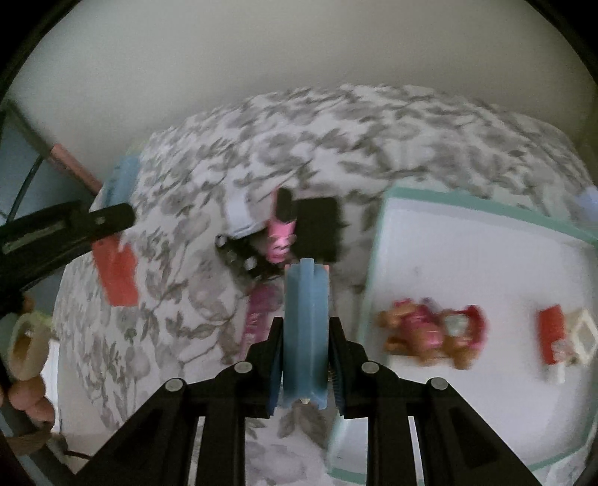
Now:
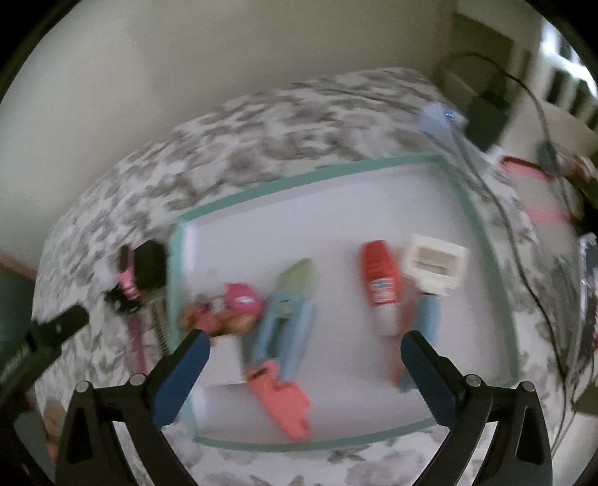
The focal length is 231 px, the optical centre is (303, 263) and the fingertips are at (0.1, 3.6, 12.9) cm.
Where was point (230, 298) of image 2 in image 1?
[471, 325]
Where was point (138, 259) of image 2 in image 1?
[307, 214]
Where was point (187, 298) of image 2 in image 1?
[381, 291]
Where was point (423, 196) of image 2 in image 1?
[584, 274]
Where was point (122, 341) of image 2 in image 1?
[224, 309]
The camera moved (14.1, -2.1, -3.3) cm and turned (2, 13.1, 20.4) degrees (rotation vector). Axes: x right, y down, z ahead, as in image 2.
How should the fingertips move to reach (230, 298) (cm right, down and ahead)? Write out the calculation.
In image 1: (471, 325)
Lens distortion: too large to triangulate
Depth ≈ 16.5 cm
Right of the camera ≈ -5.5 cm
Down from the camera ≈ 2.6 cm
From the fingertips = (right, down, depth) − fingertips = (-5.5, 2.6, 16.5) − (0.1, 3.6, 12.9) = (-5.6, -1.0, 3.6) cm
Between the fingers? no
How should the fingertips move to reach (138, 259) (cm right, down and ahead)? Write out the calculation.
In image 1: (307, 214)
Lens distortion: too large to triangulate
Depth ≈ 22.1 cm
Right of the camera ≈ -19.5 cm
Down from the camera ≈ -0.5 cm
From the fingertips = (right, down, depth) − fingertips = (-19.5, -0.5, 22.1) − (0.1, 3.6, 12.9) = (-19.6, -4.1, 9.2) cm
Between the fingers? no
